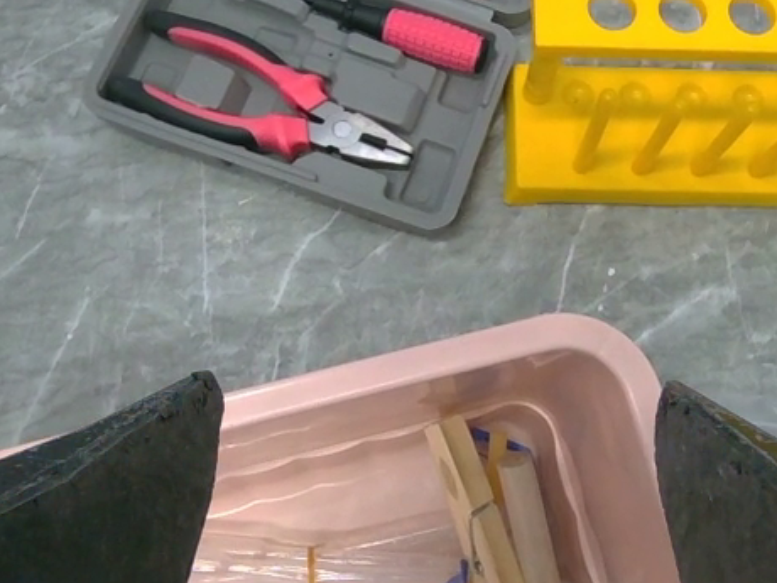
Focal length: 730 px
### If you pull the yellow test-tube rack located at column 630, row 136 toward the centre of the photo, on which side of it are you, left or right?
Left.

### Would packing the tool kit away shrink the tally of items right of the gripper in the camera's view?
No.

